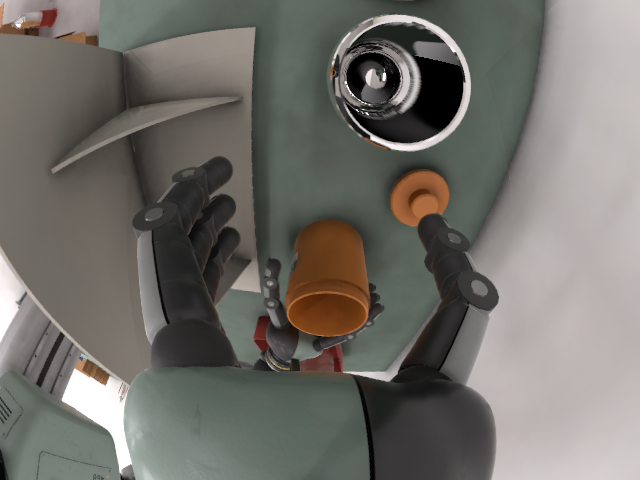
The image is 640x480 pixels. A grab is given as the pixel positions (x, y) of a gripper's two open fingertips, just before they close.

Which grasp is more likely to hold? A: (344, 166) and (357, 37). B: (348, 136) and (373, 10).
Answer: B

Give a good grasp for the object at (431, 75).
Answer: [[364, 116], [371, 38]]

